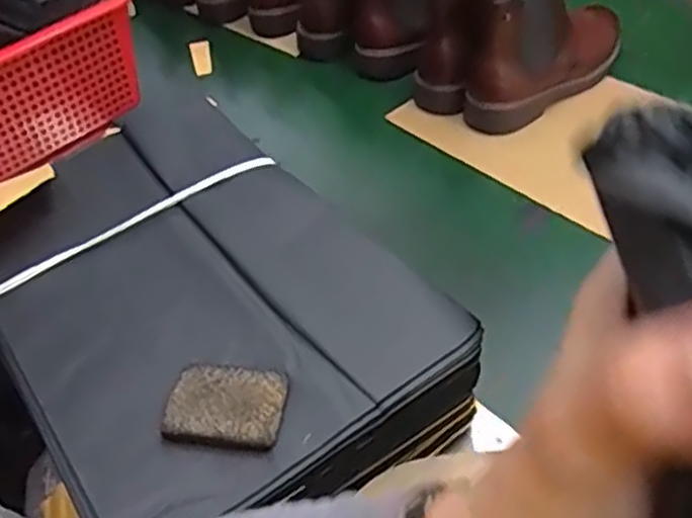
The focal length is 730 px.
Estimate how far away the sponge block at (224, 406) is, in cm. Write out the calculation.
Endpoints: (165, 405), (285, 405)
Actual size ≈ 7.3 cm
Size in pixels = 285 - 165 = 120 px
Depth = focal length × actual size / size in pixels = 730 × 7.3 / 120 = 44.4 cm
